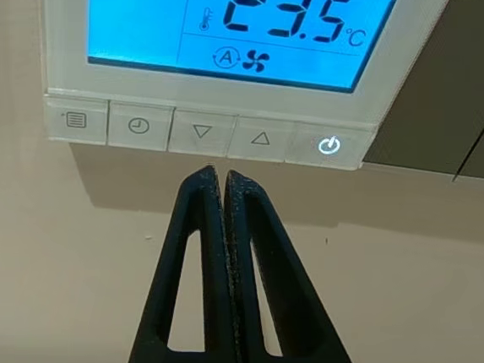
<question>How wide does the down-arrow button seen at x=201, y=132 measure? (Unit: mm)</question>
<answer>The down-arrow button seen at x=201, y=132: about 16 mm.</answer>
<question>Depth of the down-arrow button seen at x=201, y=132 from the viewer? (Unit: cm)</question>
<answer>14.5 cm or so.</answer>
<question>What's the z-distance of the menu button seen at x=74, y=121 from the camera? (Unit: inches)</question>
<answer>About 5.6 in from the camera.</answer>
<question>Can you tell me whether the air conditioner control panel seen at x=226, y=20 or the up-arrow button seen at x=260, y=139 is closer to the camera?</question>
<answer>The air conditioner control panel is the nearer one.</answer>
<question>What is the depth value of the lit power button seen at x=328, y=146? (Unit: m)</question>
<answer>0.148 m or so.</answer>
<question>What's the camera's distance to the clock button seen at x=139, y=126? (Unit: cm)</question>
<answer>Estimated at 14.4 cm.</answer>
